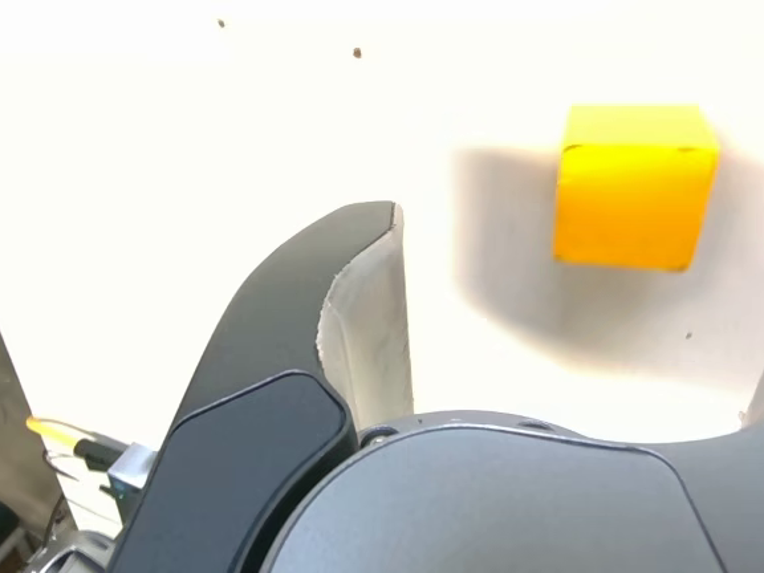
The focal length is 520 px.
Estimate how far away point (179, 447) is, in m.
0.068
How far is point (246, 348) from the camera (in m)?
0.081
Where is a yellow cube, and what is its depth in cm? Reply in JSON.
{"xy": [634, 185], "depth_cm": 14.7}
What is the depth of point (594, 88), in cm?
17.4
